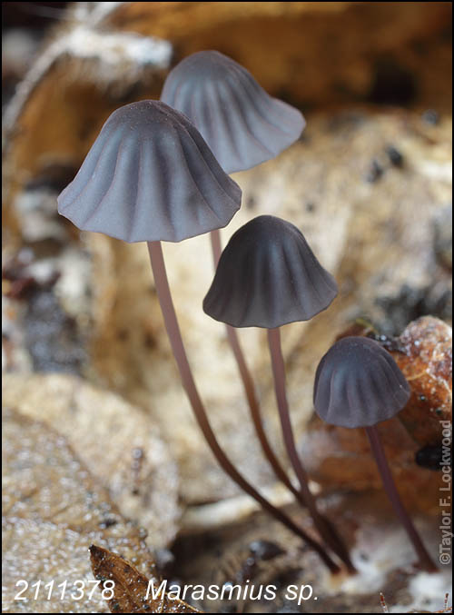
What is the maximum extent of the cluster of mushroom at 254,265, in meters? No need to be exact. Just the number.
0.03
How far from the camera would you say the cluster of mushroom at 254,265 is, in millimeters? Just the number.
62
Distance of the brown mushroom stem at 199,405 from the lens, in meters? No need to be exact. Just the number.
0.07
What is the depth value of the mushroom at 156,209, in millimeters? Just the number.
56
